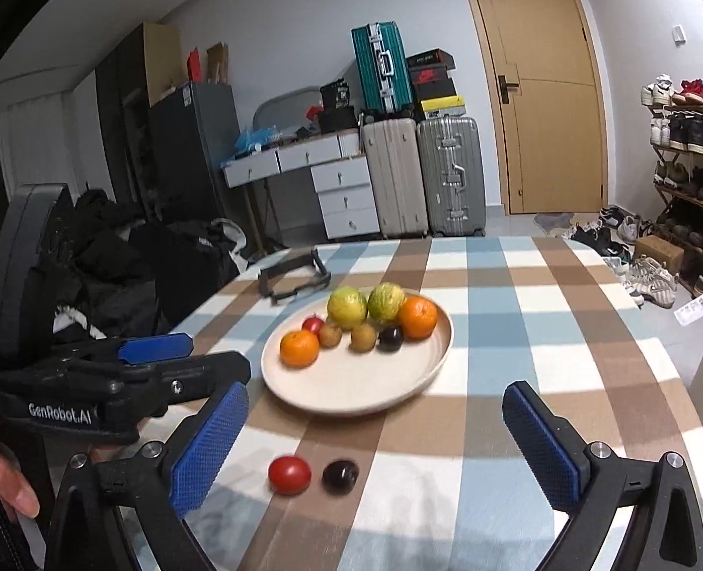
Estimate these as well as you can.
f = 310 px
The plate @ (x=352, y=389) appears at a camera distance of 27.4 centimeters.
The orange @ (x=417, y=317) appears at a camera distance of 30.1 centimeters.
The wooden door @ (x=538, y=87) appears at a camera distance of 158.4 centimeters.
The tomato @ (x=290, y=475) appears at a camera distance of 17.8 centimeters.
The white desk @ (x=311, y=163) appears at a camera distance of 176.9 centimeters.
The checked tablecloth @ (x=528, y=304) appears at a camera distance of 33.4 centimeters.
